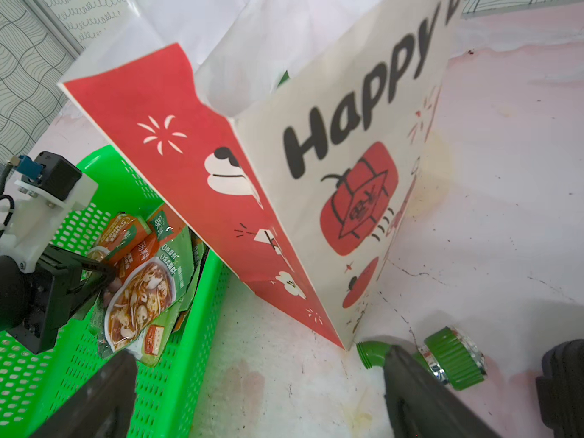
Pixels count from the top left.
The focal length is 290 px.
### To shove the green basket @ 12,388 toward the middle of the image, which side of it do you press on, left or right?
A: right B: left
B

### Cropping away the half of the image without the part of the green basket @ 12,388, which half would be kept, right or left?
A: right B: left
B

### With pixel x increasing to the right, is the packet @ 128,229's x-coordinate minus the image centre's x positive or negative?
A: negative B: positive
A

